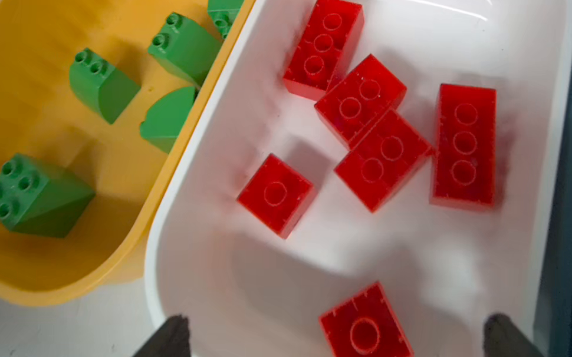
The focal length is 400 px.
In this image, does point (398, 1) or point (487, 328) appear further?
point (398, 1)

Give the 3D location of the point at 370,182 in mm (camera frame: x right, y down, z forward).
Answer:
(47, 1, 217)

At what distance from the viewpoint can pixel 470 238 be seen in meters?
0.218

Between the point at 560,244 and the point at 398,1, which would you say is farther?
the point at 398,1

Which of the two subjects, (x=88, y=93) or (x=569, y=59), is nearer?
(x=569, y=59)

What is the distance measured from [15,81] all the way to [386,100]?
246 millimetres

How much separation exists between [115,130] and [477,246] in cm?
24.4

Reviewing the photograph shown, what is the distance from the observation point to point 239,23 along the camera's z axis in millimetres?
214

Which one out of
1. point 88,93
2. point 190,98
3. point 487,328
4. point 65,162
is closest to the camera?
point 487,328

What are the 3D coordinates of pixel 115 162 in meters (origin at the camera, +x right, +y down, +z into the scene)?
(-0.112, -0.012, 0.285)

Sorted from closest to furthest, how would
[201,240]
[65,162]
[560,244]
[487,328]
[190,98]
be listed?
[487,328]
[560,244]
[201,240]
[190,98]
[65,162]

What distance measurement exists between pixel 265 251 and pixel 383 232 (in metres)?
0.070

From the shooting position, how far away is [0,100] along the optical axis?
28.2 centimetres

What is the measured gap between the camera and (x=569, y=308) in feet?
0.482

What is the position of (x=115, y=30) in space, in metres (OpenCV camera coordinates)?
(-0.131, -0.110, 0.315)

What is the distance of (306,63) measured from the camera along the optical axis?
0.244 m

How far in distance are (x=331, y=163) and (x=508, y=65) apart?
0.126 metres

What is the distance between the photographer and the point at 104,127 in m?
0.295

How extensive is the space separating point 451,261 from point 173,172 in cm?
15.3

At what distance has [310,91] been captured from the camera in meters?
0.244

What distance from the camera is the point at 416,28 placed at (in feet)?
0.825

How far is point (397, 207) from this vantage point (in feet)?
0.766

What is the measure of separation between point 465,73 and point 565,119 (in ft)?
0.279
